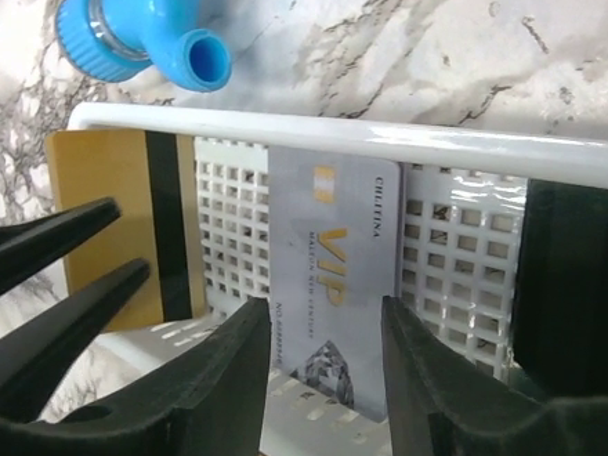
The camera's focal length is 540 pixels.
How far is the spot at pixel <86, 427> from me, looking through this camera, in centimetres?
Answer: Roughly 6.6 cm.
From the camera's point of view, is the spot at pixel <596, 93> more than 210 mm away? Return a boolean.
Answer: false
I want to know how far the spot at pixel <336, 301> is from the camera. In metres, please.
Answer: 0.179 m from the camera.
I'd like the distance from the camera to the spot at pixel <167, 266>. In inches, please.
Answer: Estimated at 9.6 in.
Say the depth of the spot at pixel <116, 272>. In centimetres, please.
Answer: I'd estimate 18.6 cm.
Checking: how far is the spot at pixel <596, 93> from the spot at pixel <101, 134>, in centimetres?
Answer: Approximately 18.0 cm.
